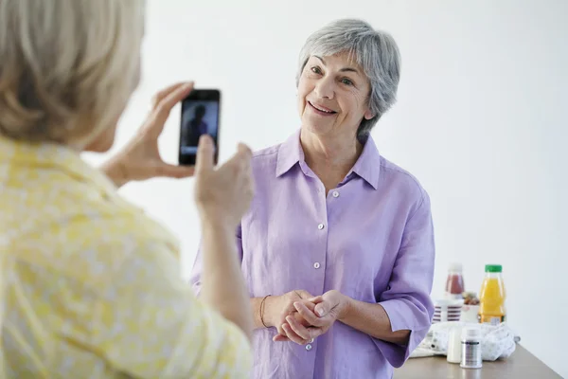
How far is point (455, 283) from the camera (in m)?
2.912
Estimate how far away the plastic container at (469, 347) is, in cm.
223.6
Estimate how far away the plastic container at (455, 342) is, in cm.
230.3
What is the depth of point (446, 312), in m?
2.729
